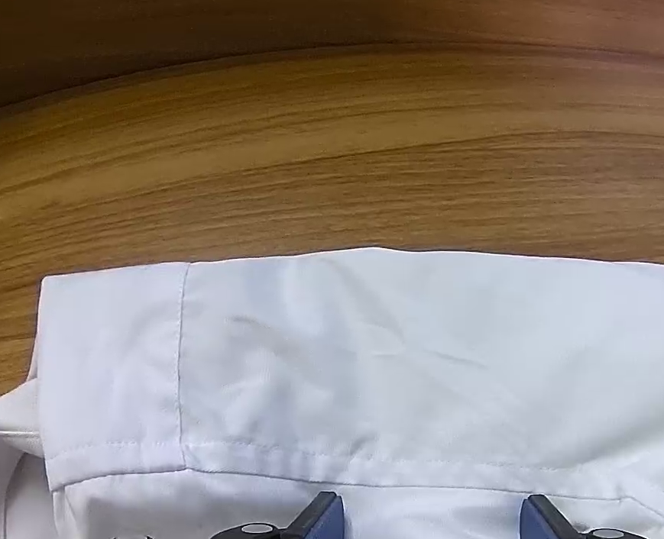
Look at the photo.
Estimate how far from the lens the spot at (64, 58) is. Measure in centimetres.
Around 29.5 centimetres
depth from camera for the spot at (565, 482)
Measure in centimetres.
Around 12.7 centimetres
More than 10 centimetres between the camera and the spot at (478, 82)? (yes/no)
Yes
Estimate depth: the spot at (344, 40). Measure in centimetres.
Around 32.4 centimetres
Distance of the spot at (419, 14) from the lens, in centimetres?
Around 31.6 centimetres
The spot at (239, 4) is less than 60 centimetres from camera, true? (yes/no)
Yes
